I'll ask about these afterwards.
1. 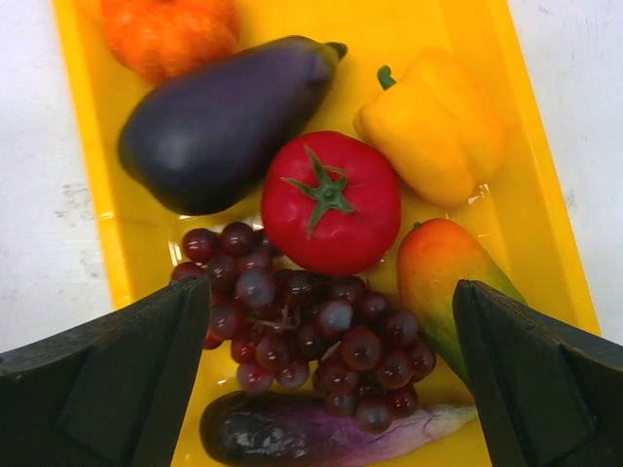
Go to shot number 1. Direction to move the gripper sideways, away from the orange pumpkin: right.
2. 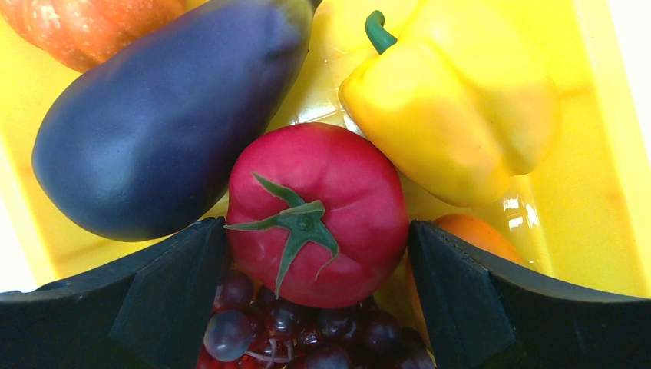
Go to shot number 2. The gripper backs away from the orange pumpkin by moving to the right.
